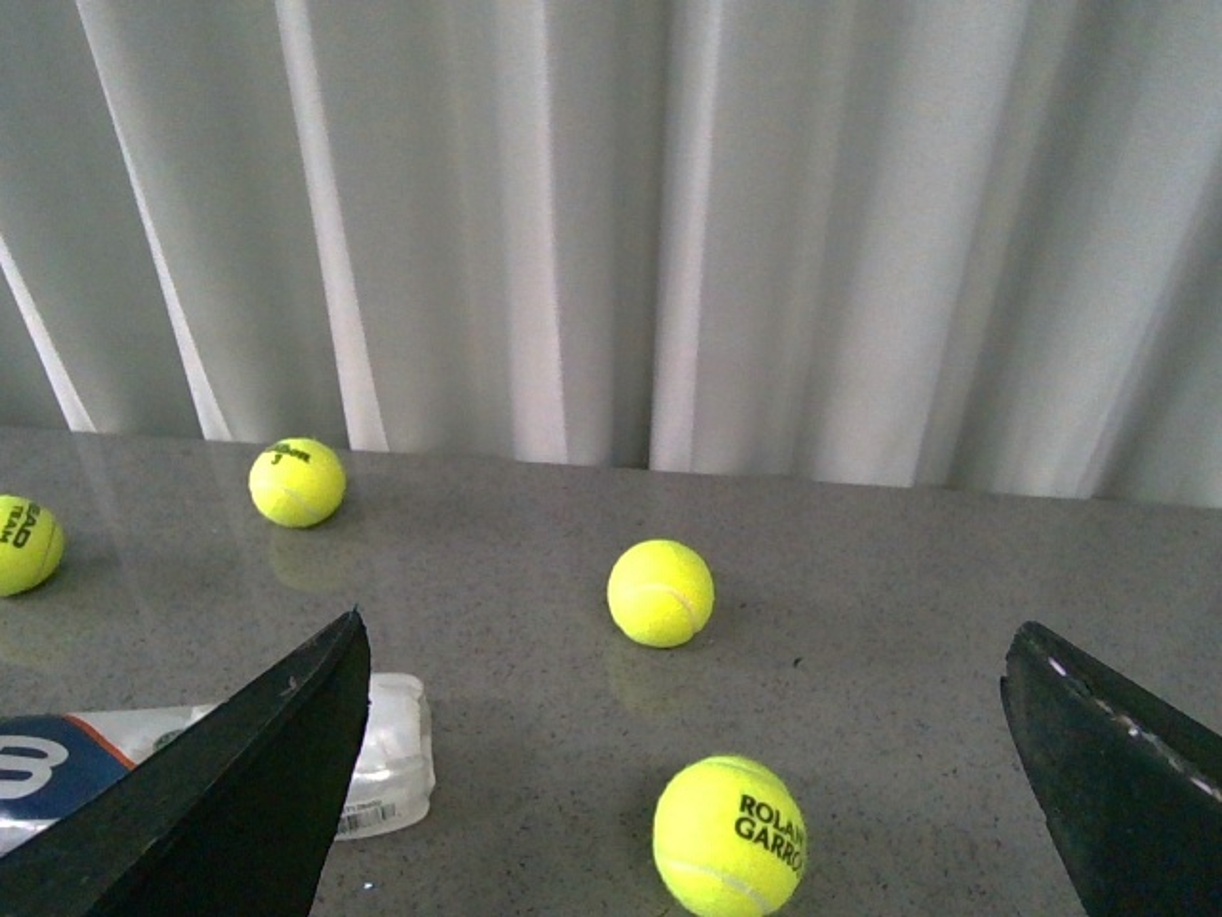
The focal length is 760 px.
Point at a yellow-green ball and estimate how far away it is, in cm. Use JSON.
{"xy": [659, 587], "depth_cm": 45.3}
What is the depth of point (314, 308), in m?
0.653
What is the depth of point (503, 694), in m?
0.447
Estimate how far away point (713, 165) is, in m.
0.529
